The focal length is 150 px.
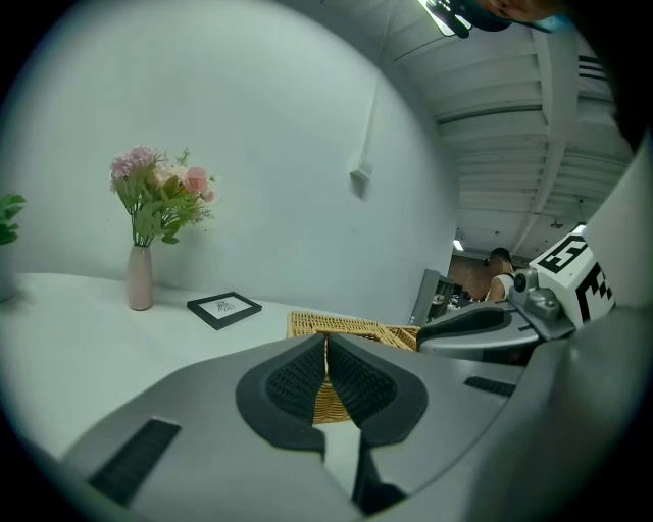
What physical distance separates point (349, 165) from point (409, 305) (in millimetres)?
1177

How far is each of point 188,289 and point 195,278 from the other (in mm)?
39

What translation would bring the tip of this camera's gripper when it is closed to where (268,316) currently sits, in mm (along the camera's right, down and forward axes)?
(-167, 104, 287)

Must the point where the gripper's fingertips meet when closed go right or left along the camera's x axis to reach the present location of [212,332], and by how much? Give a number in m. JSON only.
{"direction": "left", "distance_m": 0.235}

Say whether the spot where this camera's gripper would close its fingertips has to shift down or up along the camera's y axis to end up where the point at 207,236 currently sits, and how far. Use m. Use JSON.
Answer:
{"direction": "up", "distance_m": 0.121}

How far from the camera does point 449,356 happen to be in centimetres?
9.4

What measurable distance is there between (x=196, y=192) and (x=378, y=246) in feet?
2.542

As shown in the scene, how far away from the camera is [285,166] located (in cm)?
45.8

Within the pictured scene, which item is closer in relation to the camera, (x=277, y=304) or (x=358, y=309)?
(x=277, y=304)

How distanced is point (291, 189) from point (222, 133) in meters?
0.281

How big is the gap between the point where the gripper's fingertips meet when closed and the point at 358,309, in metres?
0.734

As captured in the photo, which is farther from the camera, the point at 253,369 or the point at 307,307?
the point at 307,307

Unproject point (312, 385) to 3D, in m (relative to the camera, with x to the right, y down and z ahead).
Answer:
(-0.009, 0.079, 0.081)

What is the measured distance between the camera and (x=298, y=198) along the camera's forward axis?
0.508 meters

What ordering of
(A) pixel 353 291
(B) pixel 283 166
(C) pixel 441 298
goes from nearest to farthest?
1. (B) pixel 283 166
2. (A) pixel 353 291
3. (C) pixel 441 298

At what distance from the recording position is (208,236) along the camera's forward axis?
14.63 inches

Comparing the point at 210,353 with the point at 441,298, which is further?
the point at 441,298

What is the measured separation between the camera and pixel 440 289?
134.5 cm

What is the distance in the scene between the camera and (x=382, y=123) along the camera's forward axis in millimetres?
683

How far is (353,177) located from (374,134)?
13.22 inches

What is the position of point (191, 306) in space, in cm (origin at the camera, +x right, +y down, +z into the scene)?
(-31.4, 10.8, 28.3)

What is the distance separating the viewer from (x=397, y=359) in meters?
0.064

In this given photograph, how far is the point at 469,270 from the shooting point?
4053 millimetres

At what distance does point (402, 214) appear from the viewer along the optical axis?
90.2cm

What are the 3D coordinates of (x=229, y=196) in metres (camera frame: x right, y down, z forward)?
(-0.281, -0.184, 0.384)

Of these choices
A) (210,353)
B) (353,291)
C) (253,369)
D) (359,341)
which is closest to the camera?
(253,369)

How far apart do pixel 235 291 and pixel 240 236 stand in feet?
0.566
